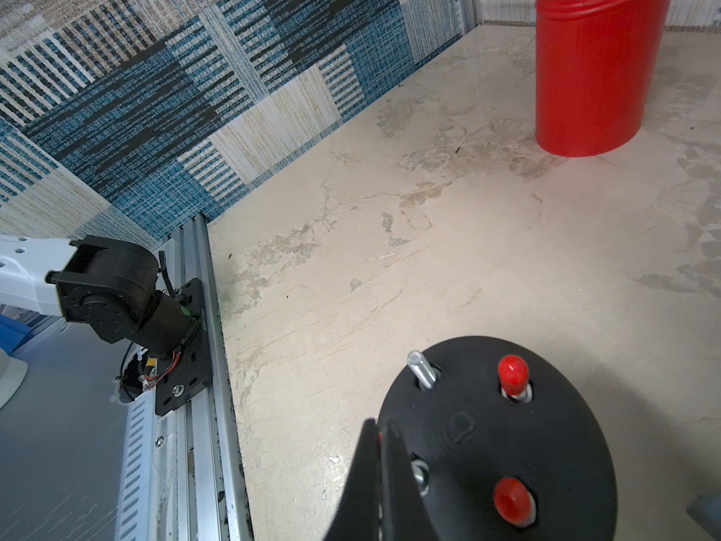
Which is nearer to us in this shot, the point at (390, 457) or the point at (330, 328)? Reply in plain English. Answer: Looks like the point at (390, 457).
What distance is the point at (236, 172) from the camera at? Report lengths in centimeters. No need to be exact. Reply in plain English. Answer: About 67 centimetres.
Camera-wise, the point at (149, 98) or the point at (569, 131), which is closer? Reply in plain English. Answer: Pretty sure it's the point at (569, 131).
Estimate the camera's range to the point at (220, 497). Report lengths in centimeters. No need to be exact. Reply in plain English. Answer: I'd say 29 centimetres.
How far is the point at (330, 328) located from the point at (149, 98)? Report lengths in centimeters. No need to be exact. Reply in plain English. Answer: Looks like 51 centimetres.
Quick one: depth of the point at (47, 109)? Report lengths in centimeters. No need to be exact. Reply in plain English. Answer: About 51 centimetres from the camera.
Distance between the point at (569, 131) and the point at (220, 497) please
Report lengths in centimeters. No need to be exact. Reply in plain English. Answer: About 49 centimetres apart.
